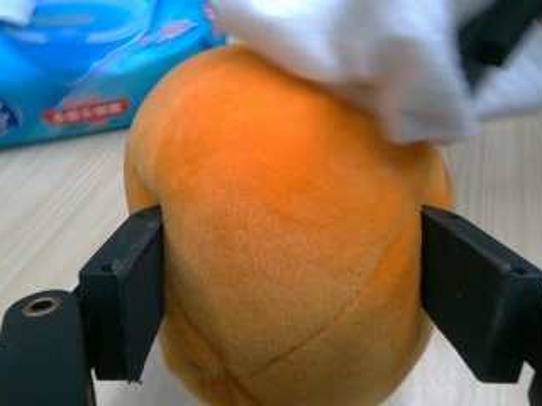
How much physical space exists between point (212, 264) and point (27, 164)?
251 mm

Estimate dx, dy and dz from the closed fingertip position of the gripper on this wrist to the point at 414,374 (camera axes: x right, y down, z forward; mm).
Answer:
(56, 66, 46)

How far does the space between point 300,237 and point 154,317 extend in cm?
3.7

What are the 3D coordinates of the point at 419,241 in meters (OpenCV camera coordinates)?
(0.034, 0.009, 0.084)

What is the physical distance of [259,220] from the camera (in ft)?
0.24

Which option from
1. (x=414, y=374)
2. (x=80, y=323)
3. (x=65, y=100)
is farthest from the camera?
(x=65, y=100)

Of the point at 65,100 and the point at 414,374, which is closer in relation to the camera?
the point at 414,374

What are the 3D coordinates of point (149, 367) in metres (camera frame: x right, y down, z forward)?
(-0.055, 0.075, 0.165)

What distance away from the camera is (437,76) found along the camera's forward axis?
0.244ft

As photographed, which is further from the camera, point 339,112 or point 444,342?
point 444,342

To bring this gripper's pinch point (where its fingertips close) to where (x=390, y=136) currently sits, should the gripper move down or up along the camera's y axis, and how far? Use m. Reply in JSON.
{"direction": "up", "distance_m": 0.022}

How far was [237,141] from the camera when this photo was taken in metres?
0.07

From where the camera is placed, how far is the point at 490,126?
264 mm

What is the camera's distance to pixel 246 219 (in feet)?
0.24

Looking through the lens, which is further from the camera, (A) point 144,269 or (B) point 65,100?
(B) point 65,100

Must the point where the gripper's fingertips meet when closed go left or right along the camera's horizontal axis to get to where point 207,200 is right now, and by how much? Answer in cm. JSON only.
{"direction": "left", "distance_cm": 1.9}

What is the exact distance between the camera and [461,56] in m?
0.08

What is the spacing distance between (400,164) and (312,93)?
0.97 inches

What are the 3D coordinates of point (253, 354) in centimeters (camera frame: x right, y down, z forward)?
(-0.3, 2.9, 7.0)

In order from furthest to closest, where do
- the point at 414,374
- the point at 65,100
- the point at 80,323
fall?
the point at 65,100, the point at 414,374, the point at 80,323

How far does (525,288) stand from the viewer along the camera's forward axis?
2.50 inches

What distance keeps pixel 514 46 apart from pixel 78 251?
0.22 meters

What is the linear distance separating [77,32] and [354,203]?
26.1 cm

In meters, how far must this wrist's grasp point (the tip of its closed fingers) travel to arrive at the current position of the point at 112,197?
0.16

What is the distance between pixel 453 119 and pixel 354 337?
2.05 inches

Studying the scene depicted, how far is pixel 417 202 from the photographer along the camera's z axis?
0.279 ft

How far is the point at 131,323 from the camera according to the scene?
0.07m
